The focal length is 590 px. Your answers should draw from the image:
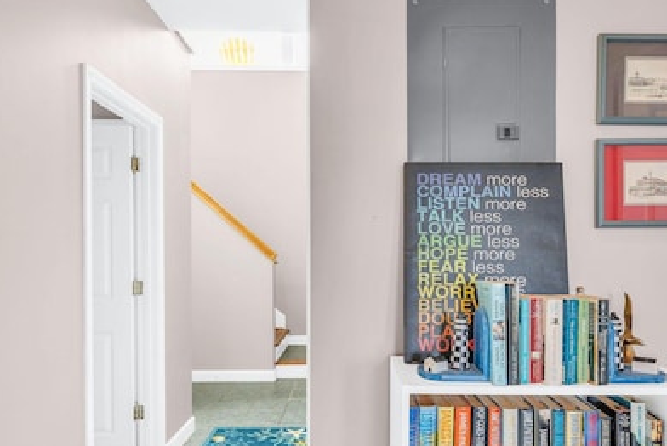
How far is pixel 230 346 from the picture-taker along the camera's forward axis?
5.30m

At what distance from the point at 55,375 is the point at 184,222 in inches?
67.8

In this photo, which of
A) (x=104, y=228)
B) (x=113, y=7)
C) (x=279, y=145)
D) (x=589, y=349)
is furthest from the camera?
(x=279, y=145)

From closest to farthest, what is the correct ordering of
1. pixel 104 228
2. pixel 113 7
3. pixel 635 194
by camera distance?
1. pixel 635 194
2. pixel 113 7
3. pixel 104 228

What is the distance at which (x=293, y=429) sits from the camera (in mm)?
3870

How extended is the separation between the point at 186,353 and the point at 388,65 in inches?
109

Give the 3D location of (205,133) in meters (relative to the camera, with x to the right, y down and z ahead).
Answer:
(-1.39, -0.96, 6.79)

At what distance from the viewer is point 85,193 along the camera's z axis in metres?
2.54

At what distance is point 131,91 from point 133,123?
0.24 m

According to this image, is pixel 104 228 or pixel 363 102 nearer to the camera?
pixel 363 102

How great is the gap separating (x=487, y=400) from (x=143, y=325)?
239 centimetres

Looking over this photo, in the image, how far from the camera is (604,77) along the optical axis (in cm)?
150

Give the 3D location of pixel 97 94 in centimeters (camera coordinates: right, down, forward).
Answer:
(-100, -54, 270)

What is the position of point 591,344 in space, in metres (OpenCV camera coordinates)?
(0.55, 0.26, 1.18)

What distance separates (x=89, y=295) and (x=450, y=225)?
169cm

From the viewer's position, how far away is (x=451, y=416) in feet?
4.24

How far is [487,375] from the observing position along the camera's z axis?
3.98 feet

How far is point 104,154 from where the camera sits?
132 inches

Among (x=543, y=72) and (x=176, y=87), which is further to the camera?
(x=176, y=87)

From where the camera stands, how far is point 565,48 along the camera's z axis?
153cm

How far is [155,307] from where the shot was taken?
3.31 metres

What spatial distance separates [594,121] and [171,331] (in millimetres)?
2739

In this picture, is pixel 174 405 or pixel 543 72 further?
pixel 174 405
